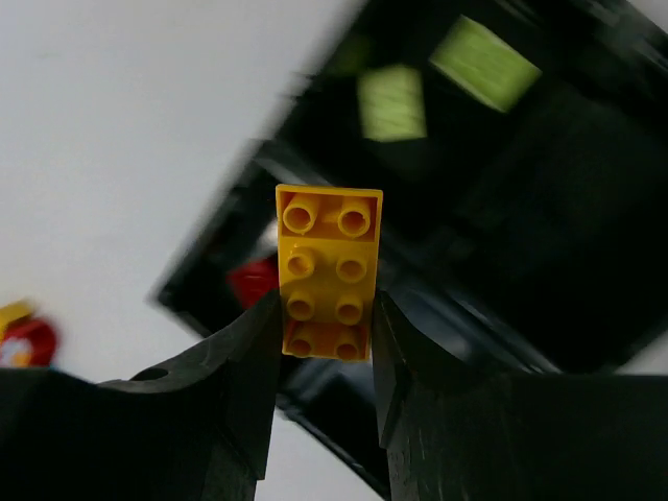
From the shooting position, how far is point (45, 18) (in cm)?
35.1

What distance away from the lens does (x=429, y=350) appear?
91 millimetres

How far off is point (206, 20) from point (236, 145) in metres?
0.098

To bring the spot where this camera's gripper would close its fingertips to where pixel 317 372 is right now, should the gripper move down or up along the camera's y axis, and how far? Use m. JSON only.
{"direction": "down", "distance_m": 0.063}

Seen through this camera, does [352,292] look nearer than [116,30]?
Yes

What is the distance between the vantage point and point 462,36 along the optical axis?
0.895 ft

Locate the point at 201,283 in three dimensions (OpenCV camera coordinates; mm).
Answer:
(-104, 27, 302)

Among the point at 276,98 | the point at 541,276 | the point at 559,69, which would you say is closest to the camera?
the point at 559,69

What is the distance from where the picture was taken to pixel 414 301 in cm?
24.3

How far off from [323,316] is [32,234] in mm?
407

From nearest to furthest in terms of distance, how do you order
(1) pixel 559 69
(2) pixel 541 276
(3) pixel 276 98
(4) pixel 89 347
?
(1) pixel 559 69 < (2) pixel 541 276 < (3) pixel 276 98 < (4) pixel 89 347

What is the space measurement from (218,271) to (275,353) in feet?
0.674

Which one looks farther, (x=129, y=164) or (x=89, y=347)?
(x=89, y=347)

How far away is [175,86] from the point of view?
0.336m

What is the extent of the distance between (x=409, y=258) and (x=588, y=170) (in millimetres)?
144

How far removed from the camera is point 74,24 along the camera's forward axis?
346mm

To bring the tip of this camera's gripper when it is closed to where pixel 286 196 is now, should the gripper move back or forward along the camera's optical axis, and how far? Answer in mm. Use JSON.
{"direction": "back", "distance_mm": 20}

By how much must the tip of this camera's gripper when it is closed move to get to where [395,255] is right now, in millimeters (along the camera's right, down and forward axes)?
(36, -15, 91)

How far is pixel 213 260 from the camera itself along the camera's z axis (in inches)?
11.38

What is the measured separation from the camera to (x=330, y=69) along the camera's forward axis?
0.820 feet

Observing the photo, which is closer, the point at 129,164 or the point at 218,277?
the point at 218,277

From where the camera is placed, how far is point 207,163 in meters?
0.343

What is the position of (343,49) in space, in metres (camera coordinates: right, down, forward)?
(0.000, -0.123, 0.254)

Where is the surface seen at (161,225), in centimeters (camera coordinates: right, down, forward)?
(-16.4, -1.9, 36.7)

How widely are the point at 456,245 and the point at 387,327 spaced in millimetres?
137

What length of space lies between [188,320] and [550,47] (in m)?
0.328

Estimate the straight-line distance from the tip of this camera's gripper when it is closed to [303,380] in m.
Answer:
0.146
